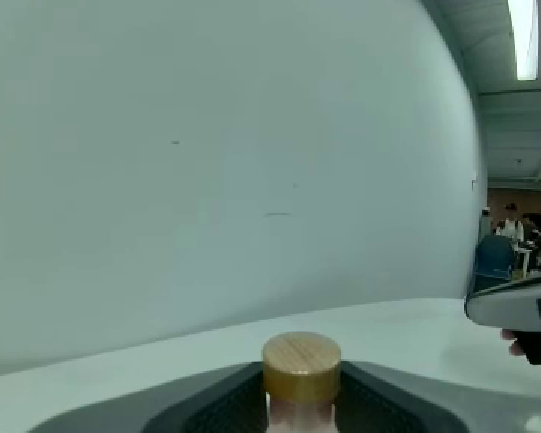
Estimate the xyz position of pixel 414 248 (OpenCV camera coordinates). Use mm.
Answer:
(520, 107, 723)

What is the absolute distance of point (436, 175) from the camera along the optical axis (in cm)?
85.9

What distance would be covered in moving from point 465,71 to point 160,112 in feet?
8.091

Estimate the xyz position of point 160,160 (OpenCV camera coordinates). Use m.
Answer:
(-0.132, -0.069, 0.263)

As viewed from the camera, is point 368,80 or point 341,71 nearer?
point 341,71

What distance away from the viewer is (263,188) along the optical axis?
1.146 feet

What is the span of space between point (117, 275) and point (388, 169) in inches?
25.18

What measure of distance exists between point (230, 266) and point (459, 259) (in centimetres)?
174.8

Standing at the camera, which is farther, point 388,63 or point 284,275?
point 388,63

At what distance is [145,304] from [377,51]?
0.800 meters

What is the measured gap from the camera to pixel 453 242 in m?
1.130

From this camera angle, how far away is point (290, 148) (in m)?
0.379

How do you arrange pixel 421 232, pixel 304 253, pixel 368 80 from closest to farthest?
pixel 304 253
pixel 368 80
pixel 421 232

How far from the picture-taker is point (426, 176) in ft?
2.529

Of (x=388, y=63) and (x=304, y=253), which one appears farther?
(x=388, y=63)

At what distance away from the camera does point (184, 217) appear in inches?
11.07

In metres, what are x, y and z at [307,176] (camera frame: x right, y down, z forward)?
(0.065, -0.072, 0.401)

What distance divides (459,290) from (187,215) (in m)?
2.155

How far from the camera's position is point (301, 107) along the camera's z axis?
39.0 centimetres

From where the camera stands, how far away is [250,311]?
334 millimetres

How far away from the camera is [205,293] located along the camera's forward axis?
29.4 centimetres

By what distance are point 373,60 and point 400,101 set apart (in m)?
0.172

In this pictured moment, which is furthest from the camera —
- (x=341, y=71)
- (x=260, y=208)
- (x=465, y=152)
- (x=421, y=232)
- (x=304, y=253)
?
(x=465, y=152)
